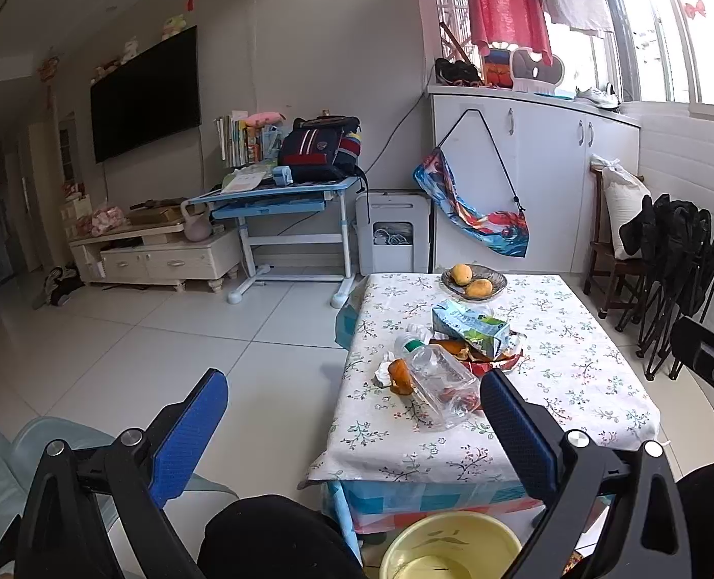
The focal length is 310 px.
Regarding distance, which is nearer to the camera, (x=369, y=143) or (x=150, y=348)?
(x=150, y=348)

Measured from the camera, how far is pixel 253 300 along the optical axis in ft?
5.295

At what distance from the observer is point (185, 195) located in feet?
6.079

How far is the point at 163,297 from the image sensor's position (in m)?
1.695

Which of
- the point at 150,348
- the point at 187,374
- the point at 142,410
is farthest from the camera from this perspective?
the point at 150,348

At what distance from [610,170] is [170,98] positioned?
8.421ft

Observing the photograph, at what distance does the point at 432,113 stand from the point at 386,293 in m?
1.008

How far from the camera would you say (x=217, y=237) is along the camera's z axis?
5.390ft

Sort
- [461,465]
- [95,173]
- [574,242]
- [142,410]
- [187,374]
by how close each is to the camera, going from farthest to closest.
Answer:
[95,173]
[574,242]
[187,374]
[142,410]
[461,465]

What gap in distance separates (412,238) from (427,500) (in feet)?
4.278

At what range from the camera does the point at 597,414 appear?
32.4 centimetres

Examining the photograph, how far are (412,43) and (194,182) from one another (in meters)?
1.594

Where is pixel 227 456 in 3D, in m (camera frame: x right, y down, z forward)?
(-0.379, 0.495, 0.777)

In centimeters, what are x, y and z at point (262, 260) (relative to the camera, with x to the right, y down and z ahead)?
(-60.9, -18.3, 196.4)

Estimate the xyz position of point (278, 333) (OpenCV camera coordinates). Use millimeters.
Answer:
(-341, 192, 1340)

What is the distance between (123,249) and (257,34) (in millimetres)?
1637

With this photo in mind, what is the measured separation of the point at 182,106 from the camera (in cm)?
150.7

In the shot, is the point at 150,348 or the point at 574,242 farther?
the point at 574,242

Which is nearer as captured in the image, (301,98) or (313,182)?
(313,182)

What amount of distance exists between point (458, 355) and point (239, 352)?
40.32 inches

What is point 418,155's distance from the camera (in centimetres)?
153.7

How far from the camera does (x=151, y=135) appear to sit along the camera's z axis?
1625mm

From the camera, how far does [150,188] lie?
1867mm
